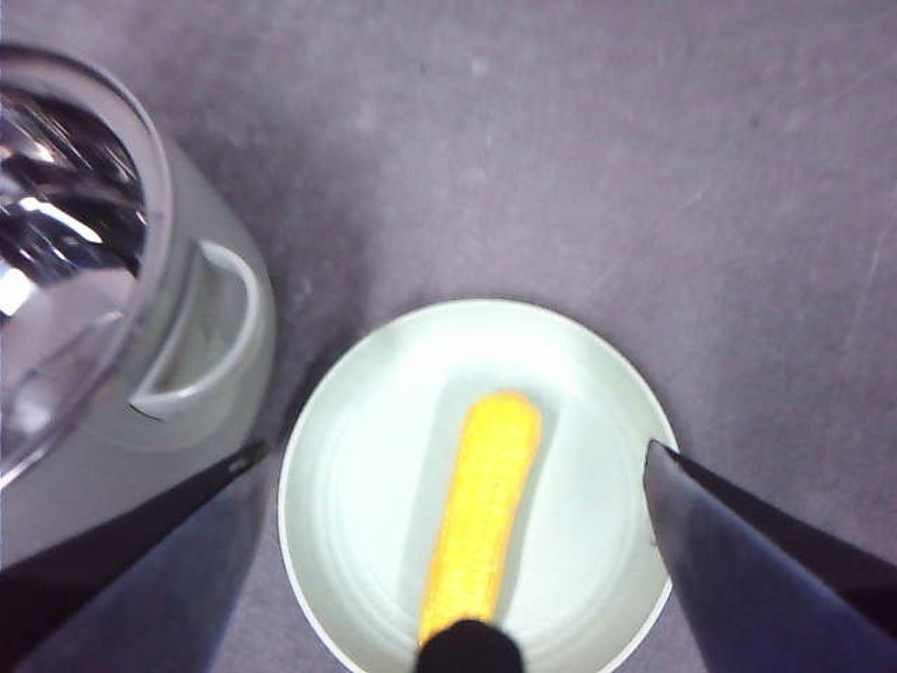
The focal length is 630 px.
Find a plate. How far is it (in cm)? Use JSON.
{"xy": [372, 447], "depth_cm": 34.5}
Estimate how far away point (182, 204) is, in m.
0.262
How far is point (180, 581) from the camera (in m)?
0.091
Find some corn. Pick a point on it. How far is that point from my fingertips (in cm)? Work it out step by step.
Where the fingertips would meet: pixel (459, 456), depth ≈ 13.4 cm
Corn: pixel (502, 428), depth ≈ 30.6 cm
Ahead = object depth - fingertip depth = 30.6 - 13.4 = 17.2 cm
Right of the fingertips ≈ 2.1 cm
Down from the fingertips ≈ 2.0 cm
Distance = √(ahead² + right² + down²) = √(17.2² + 2.1² + 2.0²) = 17.4 cm
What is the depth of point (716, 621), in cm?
10.1
